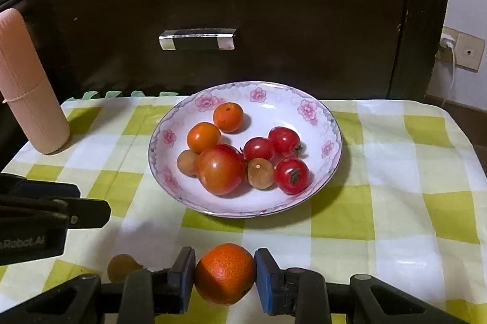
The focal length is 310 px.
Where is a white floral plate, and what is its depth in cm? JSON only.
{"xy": [269, 105], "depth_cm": 34.2}
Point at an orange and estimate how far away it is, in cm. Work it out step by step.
Pixel: (225, 272)
Edges: (202, 297), (248, 251)
Size in pixels = √((248 − 202)² + (297 − 251)²) = 65 px
Real size ≈ 2.9 cm
Depth = focal length × real size / size in pixels = 310 × 2.9 / 65 = 13.8 cm
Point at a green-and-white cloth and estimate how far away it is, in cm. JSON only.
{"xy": [409, 213], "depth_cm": 23.9}
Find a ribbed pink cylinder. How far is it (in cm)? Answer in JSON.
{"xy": [3, 38], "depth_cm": 23.3}
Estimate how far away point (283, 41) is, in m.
0.317
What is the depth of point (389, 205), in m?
0.250
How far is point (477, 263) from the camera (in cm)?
19.6
